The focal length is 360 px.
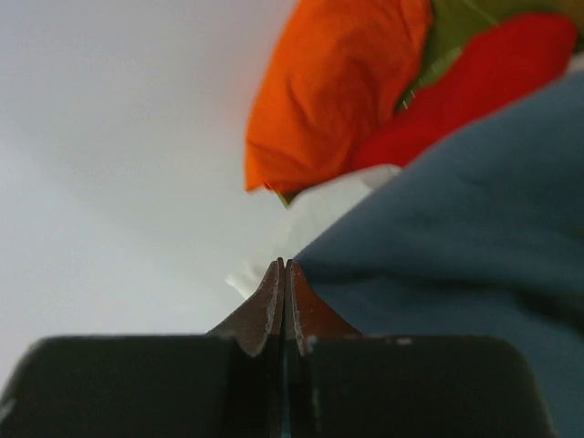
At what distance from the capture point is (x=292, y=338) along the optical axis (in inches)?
3.01

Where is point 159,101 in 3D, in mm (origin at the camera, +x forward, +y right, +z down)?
(381, -141, -127)

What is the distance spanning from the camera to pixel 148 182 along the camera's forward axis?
0.436 m

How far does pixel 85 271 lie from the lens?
482 millimetres

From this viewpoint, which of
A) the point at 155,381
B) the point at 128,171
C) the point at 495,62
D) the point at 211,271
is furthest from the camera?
the point at 211,271

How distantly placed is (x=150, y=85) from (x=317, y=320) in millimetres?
359

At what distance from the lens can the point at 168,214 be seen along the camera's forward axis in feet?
1.566

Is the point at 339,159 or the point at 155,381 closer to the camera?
the point at 155,381

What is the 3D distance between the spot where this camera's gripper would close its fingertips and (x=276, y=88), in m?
0.267

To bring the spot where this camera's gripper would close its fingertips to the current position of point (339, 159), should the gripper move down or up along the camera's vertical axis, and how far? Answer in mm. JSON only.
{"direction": "up", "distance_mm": 88}

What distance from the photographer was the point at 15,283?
45.1 cm

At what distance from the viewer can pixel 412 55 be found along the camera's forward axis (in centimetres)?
38.4

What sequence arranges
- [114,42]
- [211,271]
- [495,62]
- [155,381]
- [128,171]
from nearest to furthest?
1. [155,381]
2. [495,62]
3. [114,42]
4. [128,171]
5. [211,271]

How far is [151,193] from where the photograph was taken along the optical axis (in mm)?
447

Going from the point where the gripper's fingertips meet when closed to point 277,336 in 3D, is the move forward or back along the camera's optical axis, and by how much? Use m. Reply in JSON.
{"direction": "back", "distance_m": 0.070}

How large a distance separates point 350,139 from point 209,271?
319mm

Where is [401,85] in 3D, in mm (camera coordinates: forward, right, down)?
(390, 123, -148)

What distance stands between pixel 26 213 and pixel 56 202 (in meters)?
0.033

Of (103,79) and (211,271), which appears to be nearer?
(103,79)

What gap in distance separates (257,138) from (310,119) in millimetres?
59

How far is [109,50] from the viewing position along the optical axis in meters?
0.334

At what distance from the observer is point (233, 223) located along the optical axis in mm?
531

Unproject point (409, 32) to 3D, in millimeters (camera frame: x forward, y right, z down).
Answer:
(377, 127, -200)

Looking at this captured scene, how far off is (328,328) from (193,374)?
53mm

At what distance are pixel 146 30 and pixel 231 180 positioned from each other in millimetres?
202

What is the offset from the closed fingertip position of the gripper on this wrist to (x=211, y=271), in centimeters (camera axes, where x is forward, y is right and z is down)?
(43.0, -12.6, 6.3)
